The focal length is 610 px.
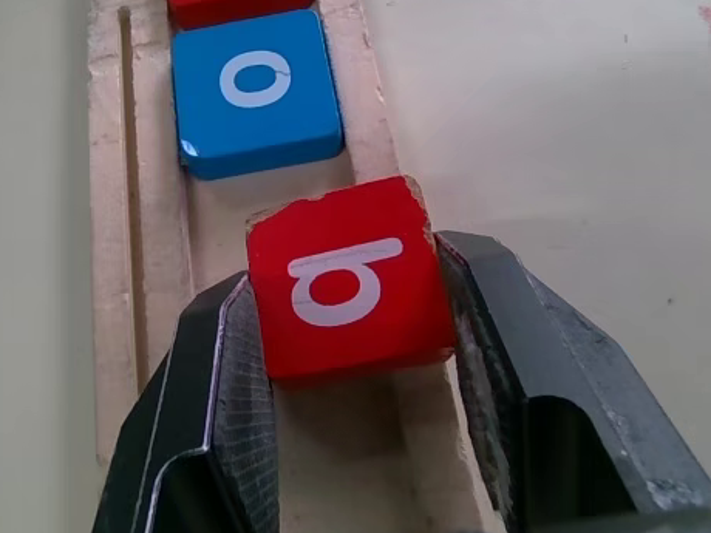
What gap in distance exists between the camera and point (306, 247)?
9.8 centimetres

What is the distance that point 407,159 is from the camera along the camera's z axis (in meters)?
0.13

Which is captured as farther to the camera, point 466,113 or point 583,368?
point 466,113

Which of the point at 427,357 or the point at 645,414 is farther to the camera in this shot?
the point at 427,357

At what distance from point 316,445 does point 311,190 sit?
0.05 metres

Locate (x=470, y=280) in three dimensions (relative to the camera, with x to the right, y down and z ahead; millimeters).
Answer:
(15, 2, 80)

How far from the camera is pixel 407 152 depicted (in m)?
0.13

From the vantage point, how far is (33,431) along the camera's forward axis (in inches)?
4.16

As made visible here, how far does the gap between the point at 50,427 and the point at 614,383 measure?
93mm

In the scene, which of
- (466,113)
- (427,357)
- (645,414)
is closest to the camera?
(645,414)

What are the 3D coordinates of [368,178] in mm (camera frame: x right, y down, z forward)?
(2, -17, 119)

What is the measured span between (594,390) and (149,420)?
47mm

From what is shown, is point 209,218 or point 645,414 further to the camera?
point 209,218

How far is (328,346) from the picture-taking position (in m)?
0.09

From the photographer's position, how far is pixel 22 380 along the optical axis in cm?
10.9

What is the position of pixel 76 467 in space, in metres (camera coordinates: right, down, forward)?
(-0.050, 0.036, 0.105)

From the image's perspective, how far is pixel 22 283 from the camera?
0.375 ft

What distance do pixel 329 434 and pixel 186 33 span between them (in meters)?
0.09

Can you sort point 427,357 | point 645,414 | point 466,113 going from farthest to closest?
1. point 466,113
2. point 427,357
3. point 645,414

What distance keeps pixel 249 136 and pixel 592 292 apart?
0.07m

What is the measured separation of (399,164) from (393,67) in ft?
0.08

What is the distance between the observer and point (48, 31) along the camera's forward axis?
0.13 meters

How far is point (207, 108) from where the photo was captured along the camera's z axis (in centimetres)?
11.6
